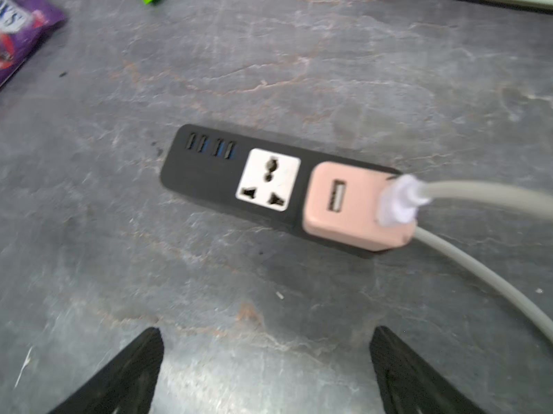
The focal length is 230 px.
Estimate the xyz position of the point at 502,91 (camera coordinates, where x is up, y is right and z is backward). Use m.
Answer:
(0.076, 0.160, -0.171)

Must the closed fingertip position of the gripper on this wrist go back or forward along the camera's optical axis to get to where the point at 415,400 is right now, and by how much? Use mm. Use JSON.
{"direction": "back", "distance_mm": 23}

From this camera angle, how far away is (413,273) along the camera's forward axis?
15.1 centimetres

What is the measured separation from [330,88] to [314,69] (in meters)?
0.023

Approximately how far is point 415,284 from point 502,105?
0.134 metres

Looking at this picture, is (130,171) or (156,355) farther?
(130,171)

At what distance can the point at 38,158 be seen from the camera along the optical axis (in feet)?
0.740

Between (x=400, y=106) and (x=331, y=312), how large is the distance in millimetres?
150

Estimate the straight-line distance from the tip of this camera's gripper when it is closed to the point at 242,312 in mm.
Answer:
71

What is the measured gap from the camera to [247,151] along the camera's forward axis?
156 mm

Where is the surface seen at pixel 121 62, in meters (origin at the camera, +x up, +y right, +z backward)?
(0.144, -0.166, -0.239)

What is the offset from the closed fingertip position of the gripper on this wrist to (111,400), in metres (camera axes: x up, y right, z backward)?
(-0.001, -0.043, 0.032)

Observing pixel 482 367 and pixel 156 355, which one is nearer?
pixel 156 355

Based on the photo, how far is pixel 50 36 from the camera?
270 mm

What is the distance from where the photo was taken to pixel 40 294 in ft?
0.619

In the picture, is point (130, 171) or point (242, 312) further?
point (130, 171)

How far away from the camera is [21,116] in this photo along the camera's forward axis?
0.245 m

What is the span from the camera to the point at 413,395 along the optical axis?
0.073 meters

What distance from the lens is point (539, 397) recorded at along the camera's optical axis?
129 mm

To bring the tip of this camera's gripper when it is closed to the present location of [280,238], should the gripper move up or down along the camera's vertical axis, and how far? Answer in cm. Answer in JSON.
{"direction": "up", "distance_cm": 2.9}

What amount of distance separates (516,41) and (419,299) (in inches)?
7.60

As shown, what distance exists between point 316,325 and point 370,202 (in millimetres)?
97

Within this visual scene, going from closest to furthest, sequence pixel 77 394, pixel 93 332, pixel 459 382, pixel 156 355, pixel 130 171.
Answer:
1. pixel 77 394
2. pixel 156 355
3. pixel 459 382
4. pixel 93 332
5. pixel 130 171

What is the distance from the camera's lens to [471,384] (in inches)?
5.27

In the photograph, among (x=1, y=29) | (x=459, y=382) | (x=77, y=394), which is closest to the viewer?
(x=77, y=394)

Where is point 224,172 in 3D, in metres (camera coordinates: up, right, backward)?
(0.022, -0.035, -0.155)

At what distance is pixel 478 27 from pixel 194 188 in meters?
0.245
